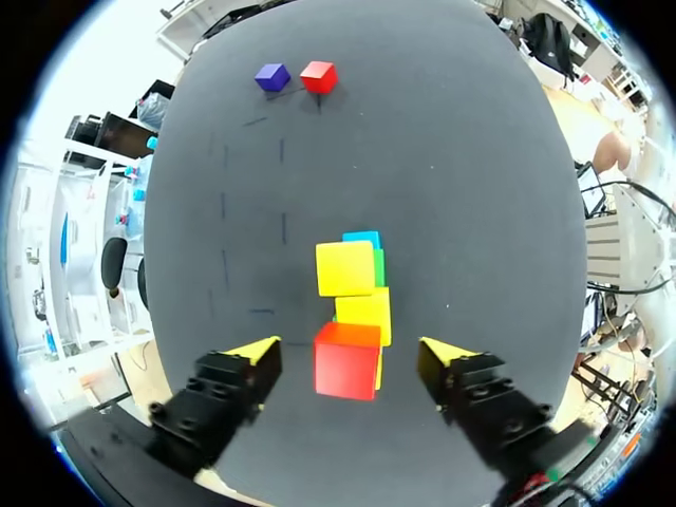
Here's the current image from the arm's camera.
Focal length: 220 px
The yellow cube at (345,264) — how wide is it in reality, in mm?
about 32 millimetres
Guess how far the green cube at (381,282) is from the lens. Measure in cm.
about 15.3 centimetres
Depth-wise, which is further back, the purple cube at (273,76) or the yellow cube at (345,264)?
the purple cube
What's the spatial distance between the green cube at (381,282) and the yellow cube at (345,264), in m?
about 0.042 metres
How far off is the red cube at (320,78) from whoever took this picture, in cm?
about 18.4 centimetres
